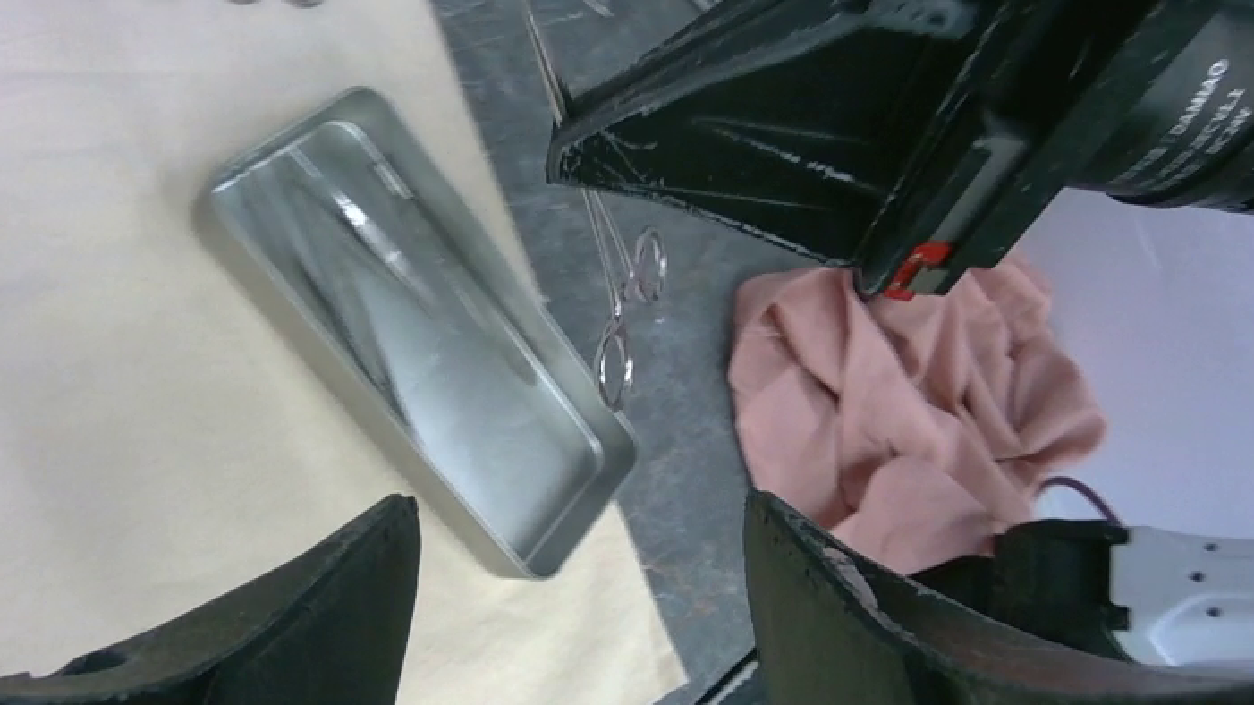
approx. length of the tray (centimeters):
20.8
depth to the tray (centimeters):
31.4
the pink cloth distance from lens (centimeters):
51.8
